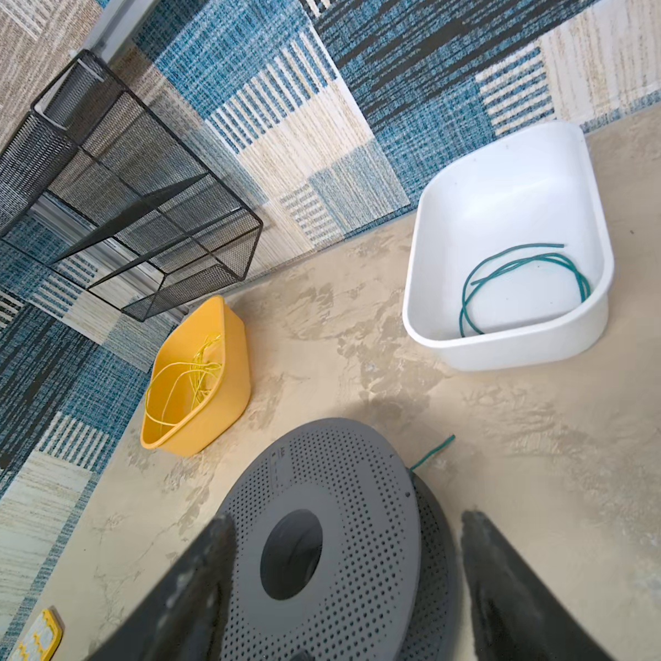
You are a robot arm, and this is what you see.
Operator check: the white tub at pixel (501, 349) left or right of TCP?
Right
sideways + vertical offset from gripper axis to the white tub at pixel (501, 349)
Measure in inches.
Right by 4.8 inches and down by 2.3 inches
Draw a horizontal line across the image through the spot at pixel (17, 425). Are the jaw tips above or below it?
Below
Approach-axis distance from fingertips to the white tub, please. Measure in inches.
7.4 inches
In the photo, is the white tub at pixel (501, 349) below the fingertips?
No
